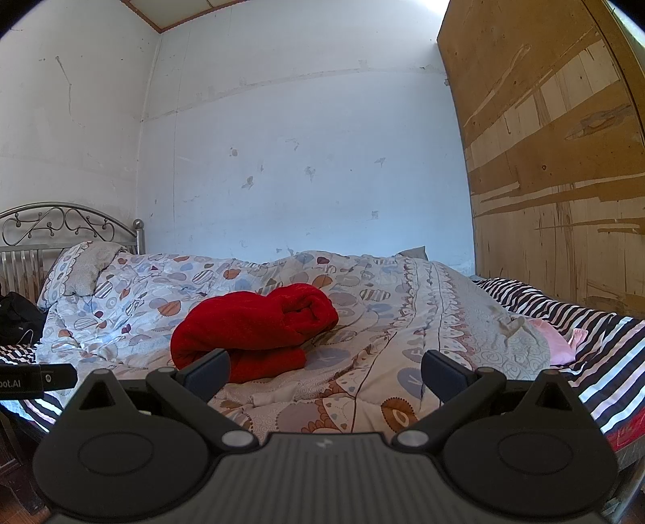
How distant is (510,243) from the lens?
1160 mm

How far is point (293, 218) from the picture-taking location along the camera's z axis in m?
1.766

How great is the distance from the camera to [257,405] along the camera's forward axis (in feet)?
0.955

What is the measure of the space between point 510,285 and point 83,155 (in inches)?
90.33

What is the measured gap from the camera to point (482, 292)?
702mm

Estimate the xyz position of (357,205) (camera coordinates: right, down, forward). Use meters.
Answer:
(0.179, -0.435, 1.711)

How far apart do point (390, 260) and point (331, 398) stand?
80.7 cm

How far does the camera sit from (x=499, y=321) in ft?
1.505

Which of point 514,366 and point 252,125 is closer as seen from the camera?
point 514,366

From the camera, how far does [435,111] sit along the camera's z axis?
1.576m

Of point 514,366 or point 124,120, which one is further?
point 124,120

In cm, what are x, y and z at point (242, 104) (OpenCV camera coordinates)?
(-57.5, -120.0, 172.9)

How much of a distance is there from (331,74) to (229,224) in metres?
1.206

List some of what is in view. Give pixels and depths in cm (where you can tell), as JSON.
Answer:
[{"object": "wooden panel", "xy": [556, 161], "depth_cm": 70.2}, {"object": "garment", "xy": [258, 331], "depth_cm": 36.1}, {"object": "striped sheet", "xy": [564, 319], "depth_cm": 43.4}, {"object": "small pink cloth", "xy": [552, 343]}]

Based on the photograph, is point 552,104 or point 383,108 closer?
point 552,104

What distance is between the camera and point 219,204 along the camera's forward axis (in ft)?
5.961

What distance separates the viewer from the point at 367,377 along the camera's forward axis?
0.282 meters

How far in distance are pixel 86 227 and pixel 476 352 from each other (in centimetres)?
198.0
